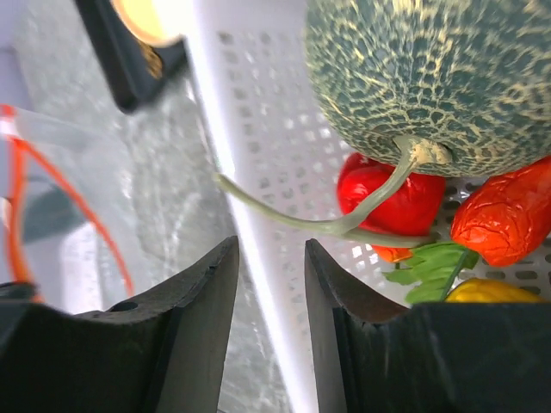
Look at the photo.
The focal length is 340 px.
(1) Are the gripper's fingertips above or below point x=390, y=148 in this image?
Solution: below
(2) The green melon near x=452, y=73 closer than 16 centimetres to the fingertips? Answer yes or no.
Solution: yes
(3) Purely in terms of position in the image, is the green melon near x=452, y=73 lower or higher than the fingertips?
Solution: higher
